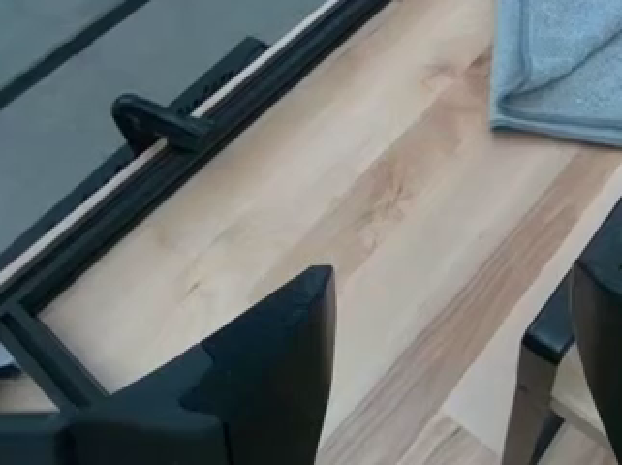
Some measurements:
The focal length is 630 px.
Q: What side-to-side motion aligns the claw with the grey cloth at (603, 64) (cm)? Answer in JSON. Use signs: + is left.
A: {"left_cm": -13.7}
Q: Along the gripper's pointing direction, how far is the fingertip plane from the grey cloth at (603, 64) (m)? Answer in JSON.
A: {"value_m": 0.346}
